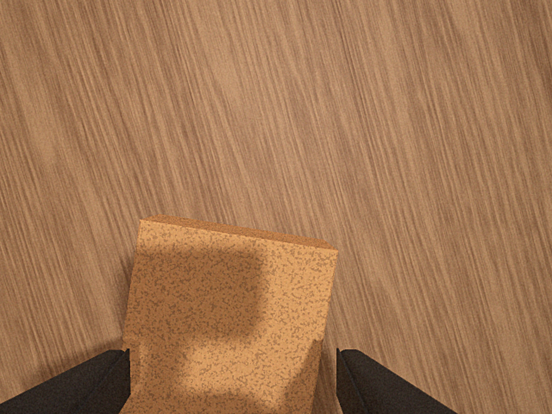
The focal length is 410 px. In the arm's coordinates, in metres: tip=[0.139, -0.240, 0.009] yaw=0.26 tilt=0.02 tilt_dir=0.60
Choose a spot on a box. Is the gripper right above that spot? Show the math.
Box: pixel (225, 318)
Spot straight below the gripper: (236, 338)
Error right in the picture ≈ -0.005 m
Error up in the picture ≈ 0.009 m
Picture right, in the arm's axes = (cos(yaw), sin(yaw)) = (cos(0.26), sin(0.26)) = (0.966, 0.257)
Picture up, in the arm's axes = (-sin(yaw), cos(yaw)) = (-0.257, 0.966)
Move = error right × picture right + error up × picture up = -0.005 × (0.966, 0.257) + 0.009 × (-0.257, 0.966) = (-0.007, 0.007) m
New position = tip + move = (0.139, -0.240) + (-0.007, 0.007) = (0.132, -0.233) m
Length of the move = √((-0.007)² + 0.007²) = 0.010 m
Lined up (within 0.02 m)? 0.010 < 0.02, so yes
